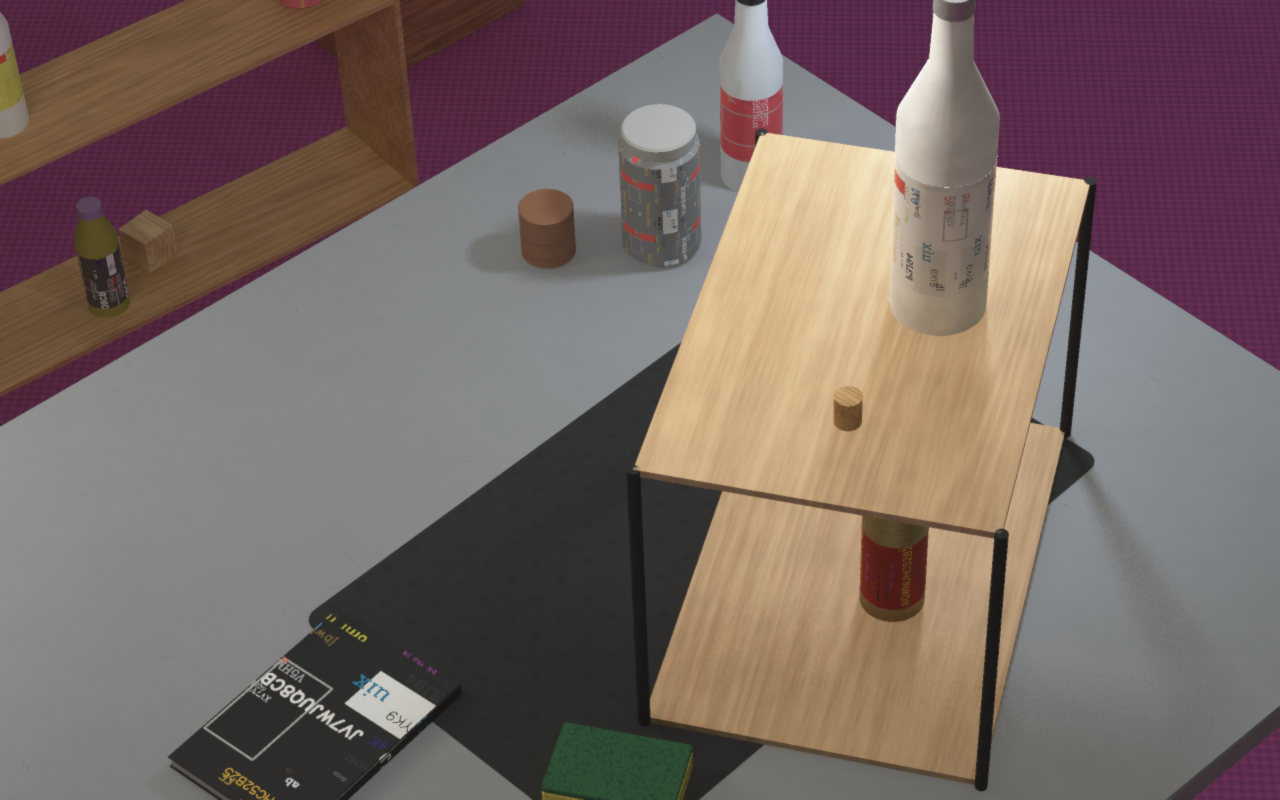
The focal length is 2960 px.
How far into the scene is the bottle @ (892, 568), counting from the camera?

The range from the camera to the bottle @ (892, 568) is 2.41 m.

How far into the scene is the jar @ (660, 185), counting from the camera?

The range from the camera to the jar @ (660, 185) is 2.72 m.

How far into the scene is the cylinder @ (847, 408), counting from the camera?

The range from the camera to the cylinder @ (847, 408) is 2.20 m.

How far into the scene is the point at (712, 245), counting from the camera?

The range from the camera to the point at (712, 245) is 2.81 m.

